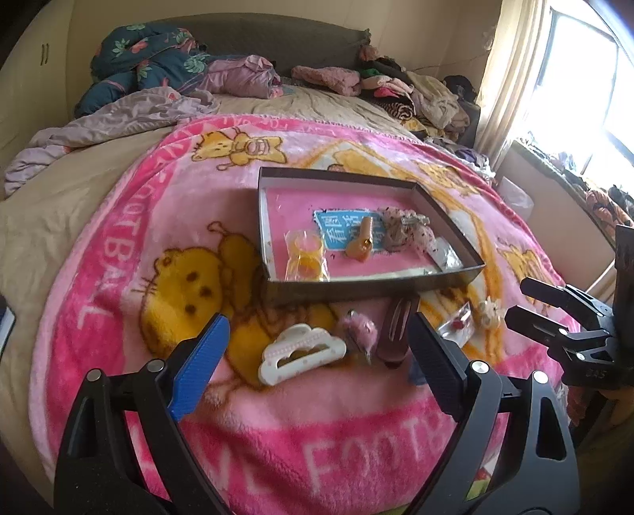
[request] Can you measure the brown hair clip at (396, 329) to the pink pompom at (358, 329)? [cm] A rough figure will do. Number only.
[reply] 5
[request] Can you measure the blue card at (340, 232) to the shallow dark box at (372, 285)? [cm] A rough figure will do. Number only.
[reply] 11
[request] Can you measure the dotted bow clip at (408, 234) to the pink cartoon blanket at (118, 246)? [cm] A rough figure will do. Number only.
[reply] 40
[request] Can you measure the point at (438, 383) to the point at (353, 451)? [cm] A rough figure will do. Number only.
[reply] 14
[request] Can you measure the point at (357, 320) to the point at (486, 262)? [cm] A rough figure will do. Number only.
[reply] 31
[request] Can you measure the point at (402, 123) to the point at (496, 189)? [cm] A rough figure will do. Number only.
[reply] 85
